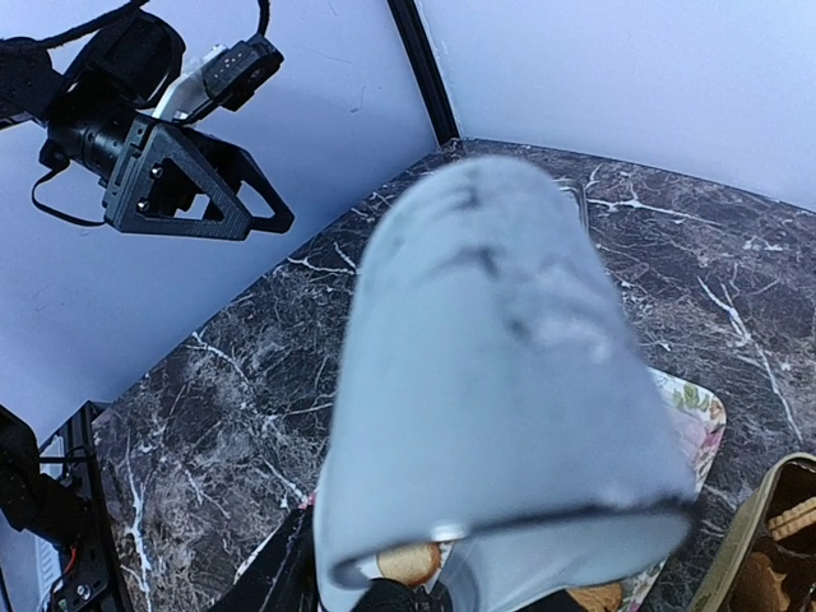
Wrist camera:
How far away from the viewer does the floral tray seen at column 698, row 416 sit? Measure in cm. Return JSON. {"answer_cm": 23.5}
